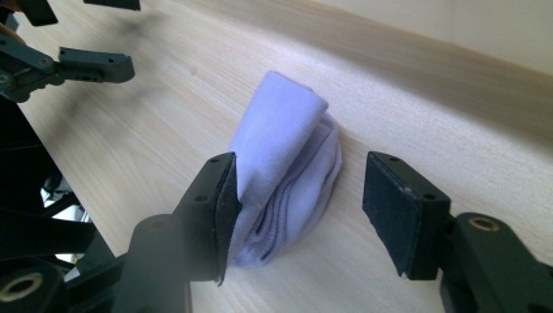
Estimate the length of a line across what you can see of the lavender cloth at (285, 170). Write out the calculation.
True size ≈ 7.8 cm
Edge pixels: (285, 77), (285, 245)
Size in pixels = 245 − 77 = 168 px
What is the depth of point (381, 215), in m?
0.086
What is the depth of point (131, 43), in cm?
23.9
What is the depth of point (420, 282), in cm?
11.4
